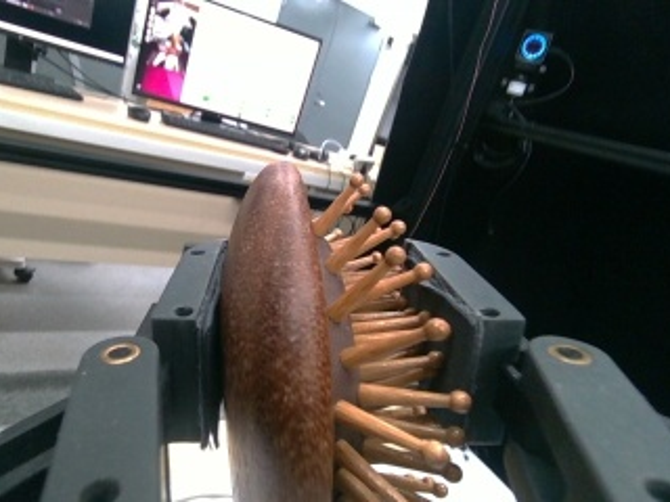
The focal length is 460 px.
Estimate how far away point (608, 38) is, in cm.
109.3
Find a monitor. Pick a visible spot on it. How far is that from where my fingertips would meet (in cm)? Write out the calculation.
Where the fingertips would meet: at (309, 281), depth ≈ 11.4 cm
Monitor: at (225, 63), depth ≈ 155.6 cm
Ahead = object depth - fingertip depth = 155.6 - 11.4 = 144.2 cm
Right of the fingertips ≈ -16.8 cm
Down from the fingertips ≈ -65.2 cm
Total distance = √(ahead² + right² + down²) = √(144.2² + (-16.8)² + (-65.2)²) = 159.1 cm
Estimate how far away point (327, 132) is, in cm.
503.7
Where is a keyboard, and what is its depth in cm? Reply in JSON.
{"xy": [49, 86], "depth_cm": 131.1}
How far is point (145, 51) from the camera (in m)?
1.463
